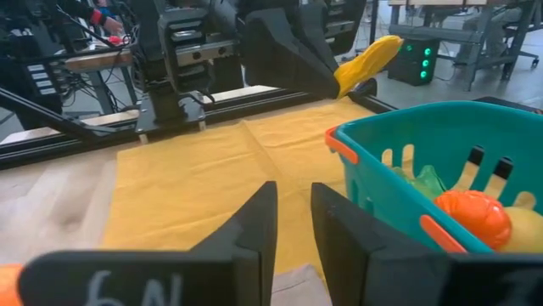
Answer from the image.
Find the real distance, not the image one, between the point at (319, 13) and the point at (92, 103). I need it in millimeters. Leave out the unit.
1882

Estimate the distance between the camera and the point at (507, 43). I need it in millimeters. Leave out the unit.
3131

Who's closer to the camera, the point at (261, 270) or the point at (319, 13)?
point at (261, 270)

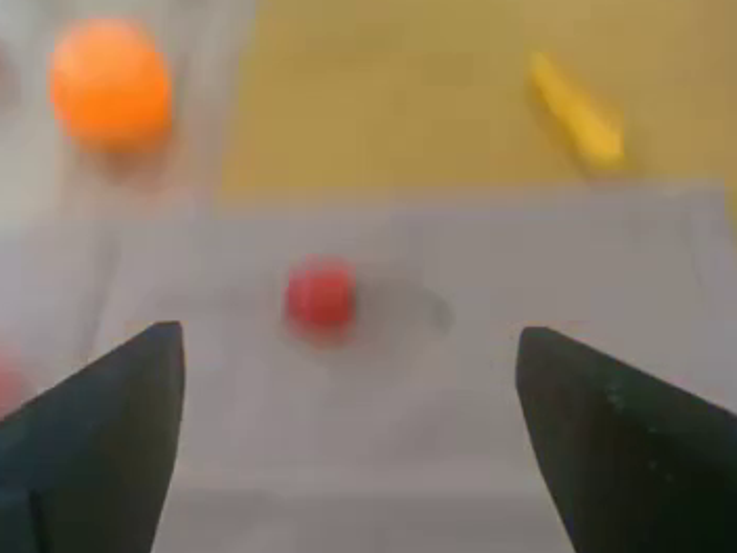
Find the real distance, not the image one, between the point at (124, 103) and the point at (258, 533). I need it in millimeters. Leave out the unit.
177

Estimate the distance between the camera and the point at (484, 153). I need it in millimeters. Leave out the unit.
279

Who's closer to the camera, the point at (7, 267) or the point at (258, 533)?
point at (258, 533)

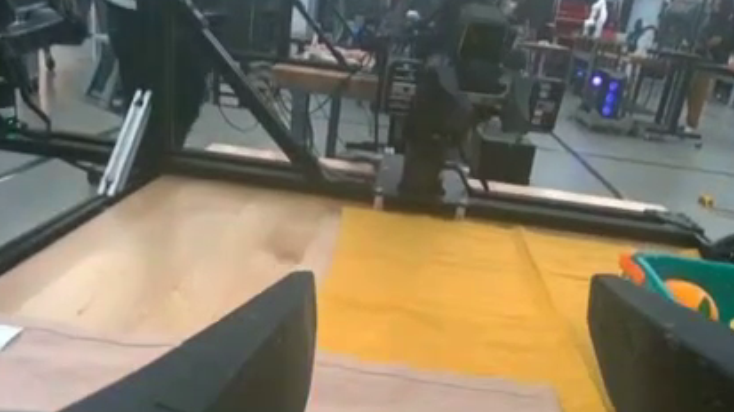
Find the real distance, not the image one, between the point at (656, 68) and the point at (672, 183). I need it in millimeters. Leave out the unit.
1421

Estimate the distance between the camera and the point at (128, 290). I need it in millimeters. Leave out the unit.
485

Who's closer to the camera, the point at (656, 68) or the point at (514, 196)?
point at (514, 196)

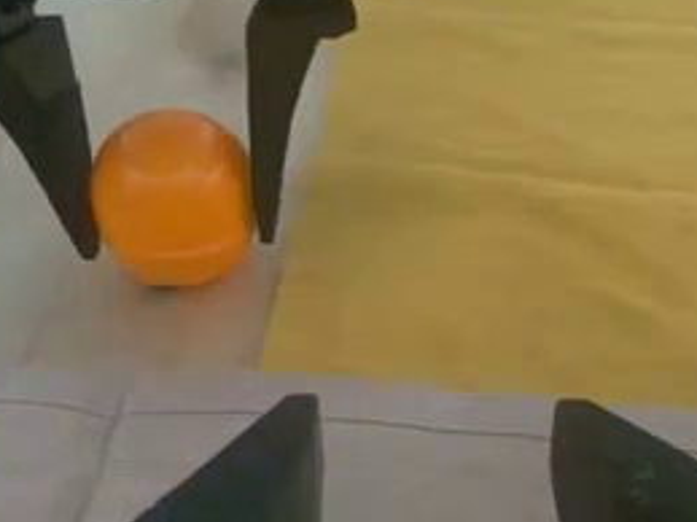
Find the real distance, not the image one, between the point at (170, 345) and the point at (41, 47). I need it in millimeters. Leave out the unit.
93

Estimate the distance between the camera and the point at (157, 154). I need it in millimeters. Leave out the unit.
254

